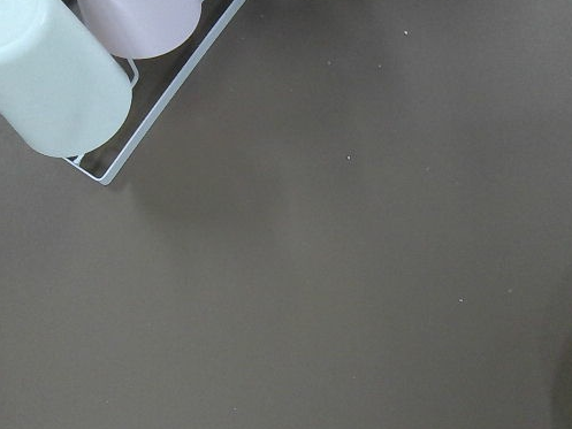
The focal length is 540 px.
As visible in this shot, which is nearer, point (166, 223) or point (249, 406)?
point (249, 406)

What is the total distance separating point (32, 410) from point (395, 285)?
0.280m

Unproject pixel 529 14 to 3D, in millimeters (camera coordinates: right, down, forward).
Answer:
(189, -155, 425)

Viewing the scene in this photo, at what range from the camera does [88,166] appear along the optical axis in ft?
1.348

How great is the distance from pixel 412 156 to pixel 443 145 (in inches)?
0.98

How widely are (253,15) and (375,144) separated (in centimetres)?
14.2

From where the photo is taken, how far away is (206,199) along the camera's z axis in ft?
1.331

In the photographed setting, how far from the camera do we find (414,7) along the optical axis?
1.404ft

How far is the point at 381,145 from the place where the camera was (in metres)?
0.410

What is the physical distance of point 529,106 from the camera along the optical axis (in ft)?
1.352

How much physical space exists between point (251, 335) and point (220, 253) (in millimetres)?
65

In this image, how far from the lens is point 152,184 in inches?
16.08

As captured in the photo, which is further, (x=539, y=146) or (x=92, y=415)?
(x=539, y=146)

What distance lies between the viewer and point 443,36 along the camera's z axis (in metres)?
0.423

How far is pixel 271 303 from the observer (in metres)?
0.391

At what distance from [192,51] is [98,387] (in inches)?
10.45

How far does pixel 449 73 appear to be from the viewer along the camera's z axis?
41.8 cm

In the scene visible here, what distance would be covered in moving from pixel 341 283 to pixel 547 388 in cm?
16.2

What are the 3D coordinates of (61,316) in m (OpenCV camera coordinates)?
(-0.167, 0.076, 0.393)

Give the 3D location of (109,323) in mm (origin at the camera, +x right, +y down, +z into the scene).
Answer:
(-130, 81, 391)
